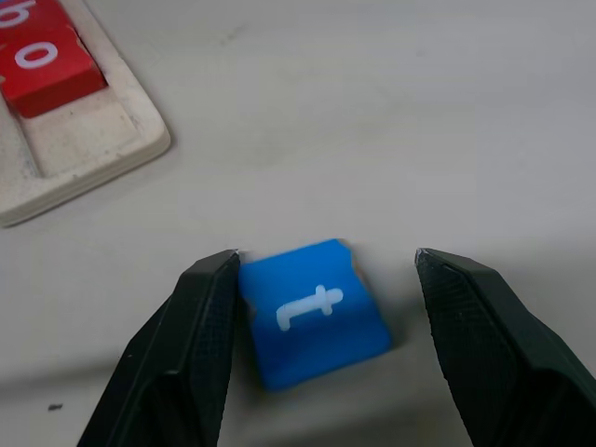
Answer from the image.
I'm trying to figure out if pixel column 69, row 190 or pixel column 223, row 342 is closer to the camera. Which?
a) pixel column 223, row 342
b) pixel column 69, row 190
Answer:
a
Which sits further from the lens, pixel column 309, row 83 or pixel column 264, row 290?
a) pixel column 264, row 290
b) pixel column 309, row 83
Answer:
b
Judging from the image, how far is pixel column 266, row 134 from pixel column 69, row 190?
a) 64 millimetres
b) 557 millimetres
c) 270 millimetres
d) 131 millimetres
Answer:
a
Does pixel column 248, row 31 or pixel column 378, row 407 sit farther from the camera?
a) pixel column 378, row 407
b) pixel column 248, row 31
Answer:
b
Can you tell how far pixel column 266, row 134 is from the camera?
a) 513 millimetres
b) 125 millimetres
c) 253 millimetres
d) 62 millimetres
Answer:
b
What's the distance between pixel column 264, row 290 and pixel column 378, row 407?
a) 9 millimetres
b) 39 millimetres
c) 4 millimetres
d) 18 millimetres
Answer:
b
